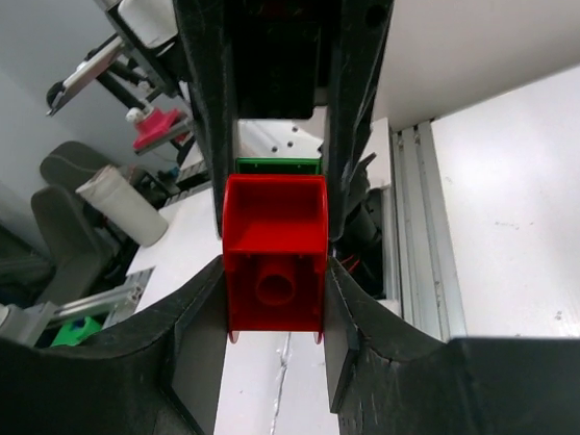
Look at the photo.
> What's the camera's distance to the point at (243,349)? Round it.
56 centimeters
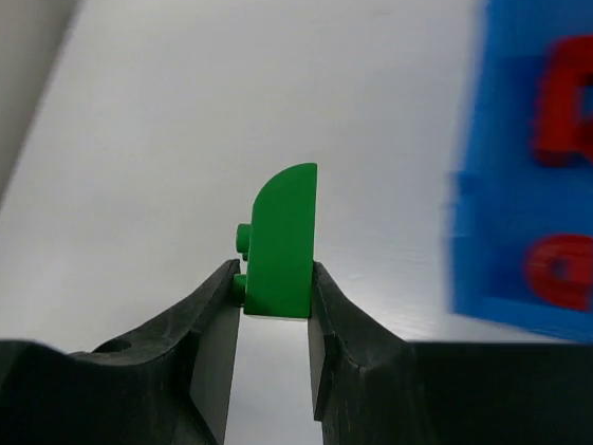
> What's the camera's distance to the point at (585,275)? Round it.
26 centimeters
